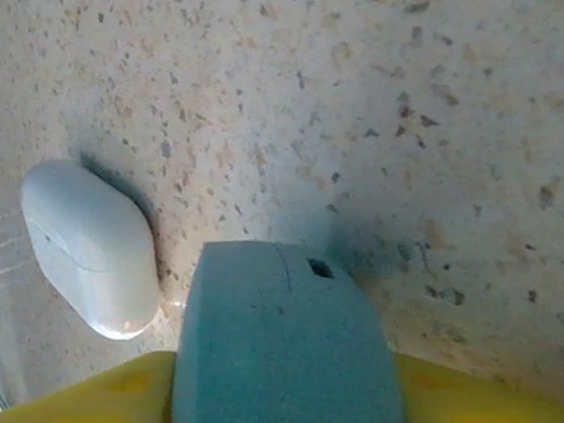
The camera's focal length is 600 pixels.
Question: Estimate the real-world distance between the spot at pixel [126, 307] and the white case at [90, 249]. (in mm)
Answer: 20 mm

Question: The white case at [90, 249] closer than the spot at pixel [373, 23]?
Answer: nope

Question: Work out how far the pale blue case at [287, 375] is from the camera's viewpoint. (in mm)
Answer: 70 mm

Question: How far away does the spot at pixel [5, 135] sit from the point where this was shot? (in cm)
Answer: 25.5 cm

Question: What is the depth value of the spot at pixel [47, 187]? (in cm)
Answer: 17.1 cm

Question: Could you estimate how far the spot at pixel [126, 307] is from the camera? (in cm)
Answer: 16.3 cm

